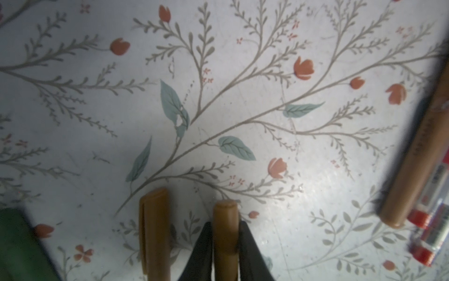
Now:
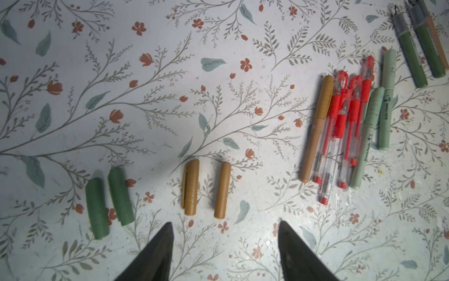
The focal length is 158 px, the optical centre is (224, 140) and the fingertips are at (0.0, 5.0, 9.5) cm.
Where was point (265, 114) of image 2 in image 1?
[319, 77]
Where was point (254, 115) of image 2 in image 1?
[292, 79]
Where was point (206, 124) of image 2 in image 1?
[179, 107]
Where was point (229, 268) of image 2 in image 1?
out of view
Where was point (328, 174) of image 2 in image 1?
[447, 208]
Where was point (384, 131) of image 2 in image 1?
out of view
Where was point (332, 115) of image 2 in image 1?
out of view
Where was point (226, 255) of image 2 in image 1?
out of view
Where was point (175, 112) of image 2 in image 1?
[106, 84]
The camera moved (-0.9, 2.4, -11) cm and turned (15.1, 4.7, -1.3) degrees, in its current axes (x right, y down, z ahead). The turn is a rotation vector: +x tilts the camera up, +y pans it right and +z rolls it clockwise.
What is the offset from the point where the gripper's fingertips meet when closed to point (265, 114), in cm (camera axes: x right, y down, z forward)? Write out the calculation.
Match in image 1: (319, 77)
Lens distortion: small
With the camera's turn undone = (319, 77) rotated by (-15.1, -4.7, 1.3) degrees = (298, 125)
Parallax in x = 298 - 265 = 33 px
Pixels from centre = 298 - 224 = 74 px
Depth = (focal length * move right - pixels from centre * move ahead) / parallax = (158 * (-0.9) - 74 * (-11)) / 33 = (-142.2 - (-814)) / 33 = 671.8 / 33 = 20.4 cm
Right of the camera: about 5.4 cm
Down from the camera: about -3.2 cm
Offset = (right, down, depth) - fingertips = (5.4, -3.2, 20.4) - (0.0, 5.0, 9.5) = (5.4, -8.2, 10.9) cm
Between the fingers? no
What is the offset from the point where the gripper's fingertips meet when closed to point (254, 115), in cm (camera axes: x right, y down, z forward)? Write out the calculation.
Match in image 1: (292, 79)
Lens distortion: small
With the camera's turn undone = (292, 79) rotated by (-15.1, -4.7, 1.3) degrees = (274, 126)
Parallax in x = 274 - 254 = 20 px
Pixels from centre = 274 - 224 = 50 px
Depth = (focal length * move right - pixels from centre * move ahead) / parallax = (158 * (-0.9) - 50 * (-11)) / 20 = (-142.2 - (-550)) / 20 = 407.8 / 20 = 20.4 cm
Right of the camera = (x - centre x) * depth / focal length = (254 - 224) * 20.4 / 158 = 3.9 cm
Down from the camera = (y - centre y) * depth / focal length = (115 - 140) * 20.4 / 158 = -3.2 cm
Offset = (right, down, depth) - fingertips = (3.9, -3.2, 20.4) - (0.0, 5.0, 9.5) = (3.9, -8.2, 10.9) cm
Between the fingers? no
